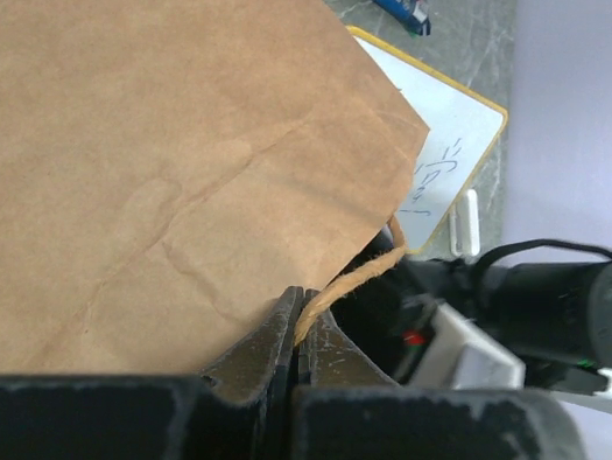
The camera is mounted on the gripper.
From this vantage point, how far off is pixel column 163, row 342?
approx. 0.159 metres

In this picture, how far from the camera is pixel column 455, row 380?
approx. 0.186 metres

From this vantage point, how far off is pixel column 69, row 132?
approx. 0.172 metres

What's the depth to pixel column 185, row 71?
approx. 0.196 metres

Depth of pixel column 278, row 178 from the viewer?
approx. 0.197 metres

